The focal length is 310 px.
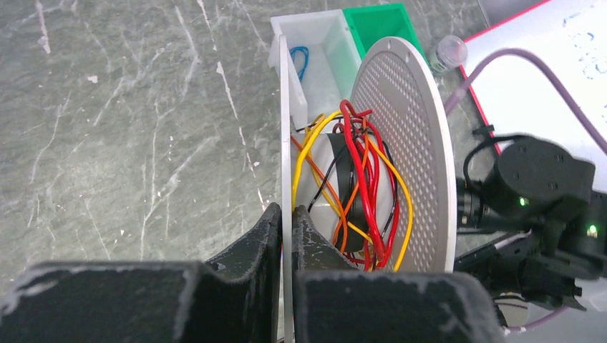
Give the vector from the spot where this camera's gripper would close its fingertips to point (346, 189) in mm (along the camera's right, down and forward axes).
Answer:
(30, -8, 24)

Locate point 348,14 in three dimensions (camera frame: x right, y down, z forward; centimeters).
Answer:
(7.2, -25.1, 48.5)

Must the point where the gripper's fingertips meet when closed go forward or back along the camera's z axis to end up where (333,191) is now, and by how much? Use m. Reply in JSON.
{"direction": "forward", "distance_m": 0.022}

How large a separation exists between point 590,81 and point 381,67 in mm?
567

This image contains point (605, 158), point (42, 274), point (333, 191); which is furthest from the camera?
point (605, 158)

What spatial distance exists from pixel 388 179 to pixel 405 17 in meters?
0.46

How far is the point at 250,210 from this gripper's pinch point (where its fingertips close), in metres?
0.33

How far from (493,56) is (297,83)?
0.41 meters

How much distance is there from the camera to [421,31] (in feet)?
2.06

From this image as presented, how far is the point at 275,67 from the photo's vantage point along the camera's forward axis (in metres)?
0.52

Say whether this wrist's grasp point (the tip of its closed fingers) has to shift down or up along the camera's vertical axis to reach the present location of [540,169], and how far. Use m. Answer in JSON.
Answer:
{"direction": "up", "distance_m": 0.020}

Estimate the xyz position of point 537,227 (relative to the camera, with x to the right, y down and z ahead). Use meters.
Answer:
(0.234, 0.054, 0.305)

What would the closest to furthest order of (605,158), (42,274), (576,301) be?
(42,274), (576,301), (605,158)

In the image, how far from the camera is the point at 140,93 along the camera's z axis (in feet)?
1.48

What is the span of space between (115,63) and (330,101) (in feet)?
1.10

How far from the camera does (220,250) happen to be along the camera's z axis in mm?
443

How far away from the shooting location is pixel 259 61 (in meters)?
0.51

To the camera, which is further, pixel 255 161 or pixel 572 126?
pixel 572 126

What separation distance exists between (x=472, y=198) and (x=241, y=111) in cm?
34.5

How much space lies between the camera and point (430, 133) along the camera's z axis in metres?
0.14

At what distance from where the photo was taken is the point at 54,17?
438 mm

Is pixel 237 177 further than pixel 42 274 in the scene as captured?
Yes

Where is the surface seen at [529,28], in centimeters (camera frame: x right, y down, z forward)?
(41.8, -26.8, 56.3)

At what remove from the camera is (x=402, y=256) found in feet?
0.50

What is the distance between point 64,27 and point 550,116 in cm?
80.7

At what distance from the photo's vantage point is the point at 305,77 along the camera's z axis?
0.53 metres
